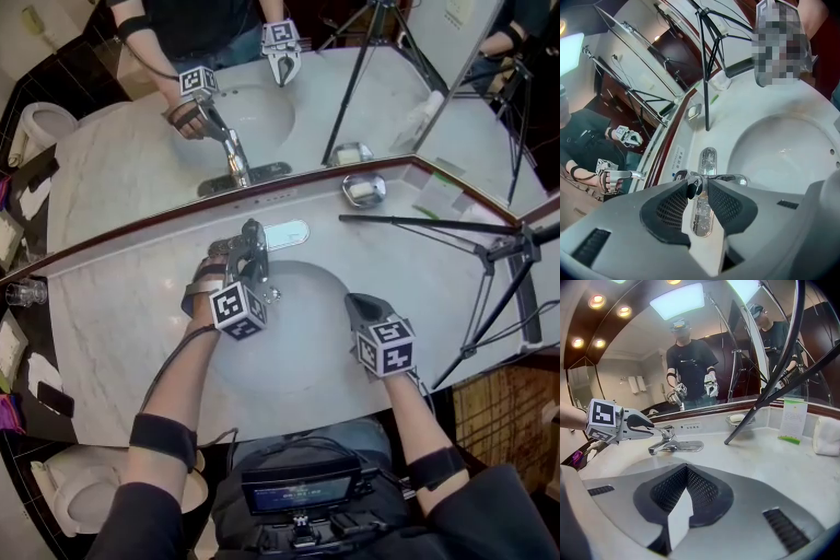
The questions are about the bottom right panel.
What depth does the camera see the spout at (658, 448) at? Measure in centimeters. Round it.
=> around 24 centimeters
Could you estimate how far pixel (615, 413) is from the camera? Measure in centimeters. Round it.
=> around 14 centimeters
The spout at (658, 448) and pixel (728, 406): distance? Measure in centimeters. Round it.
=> around 31 centimeters
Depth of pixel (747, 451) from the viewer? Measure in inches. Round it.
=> around 10 inches
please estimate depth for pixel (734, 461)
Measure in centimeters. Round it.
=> around 24 centimeters
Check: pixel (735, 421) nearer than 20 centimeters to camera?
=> no
